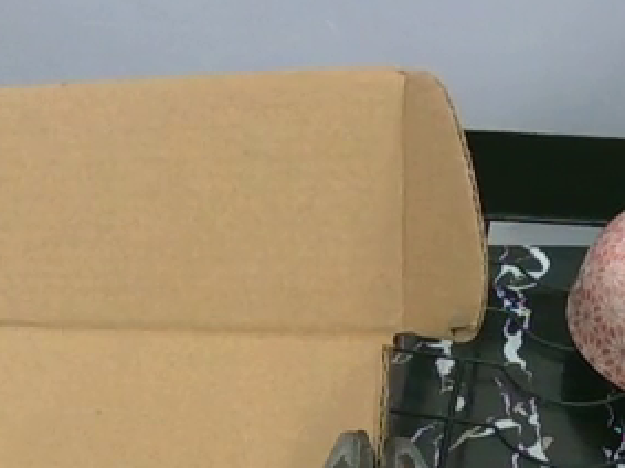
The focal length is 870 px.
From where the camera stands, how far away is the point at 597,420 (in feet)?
1.208

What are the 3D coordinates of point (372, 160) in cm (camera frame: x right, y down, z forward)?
(1.3, -1.6, 19.2)

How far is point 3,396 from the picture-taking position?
8.42 inches

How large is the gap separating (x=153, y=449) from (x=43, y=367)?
3.7 centimetres

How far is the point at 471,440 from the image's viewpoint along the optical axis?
0.371 m

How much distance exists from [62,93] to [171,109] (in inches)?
1.12

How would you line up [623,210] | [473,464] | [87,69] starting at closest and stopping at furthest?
[473,464] < [623,210] < [87,69]

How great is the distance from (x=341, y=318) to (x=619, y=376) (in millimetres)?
200

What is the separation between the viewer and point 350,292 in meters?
0.193

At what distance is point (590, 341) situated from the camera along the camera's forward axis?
361 mm

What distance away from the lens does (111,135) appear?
0.212 metres

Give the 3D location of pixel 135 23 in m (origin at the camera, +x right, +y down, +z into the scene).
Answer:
(-0.089, -0.106, 0.465)

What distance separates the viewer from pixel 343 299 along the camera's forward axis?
19.3 cm

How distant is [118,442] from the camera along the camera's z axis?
20.1cm

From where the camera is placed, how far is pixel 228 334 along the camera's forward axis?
203 mm

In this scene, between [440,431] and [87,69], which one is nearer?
[440,431]

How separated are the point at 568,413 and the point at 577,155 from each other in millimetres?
124

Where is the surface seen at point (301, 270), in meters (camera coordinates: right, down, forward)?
(-0.002, 0.008, 0.197)

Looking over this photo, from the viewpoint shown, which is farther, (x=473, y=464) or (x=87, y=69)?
(x=87, y=69)

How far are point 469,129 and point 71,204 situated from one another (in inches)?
11.58

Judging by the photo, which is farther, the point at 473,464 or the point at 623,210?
the point at 623,210

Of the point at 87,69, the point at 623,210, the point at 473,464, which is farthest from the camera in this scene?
the point at 87,69

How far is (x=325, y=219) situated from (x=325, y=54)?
0.275 m
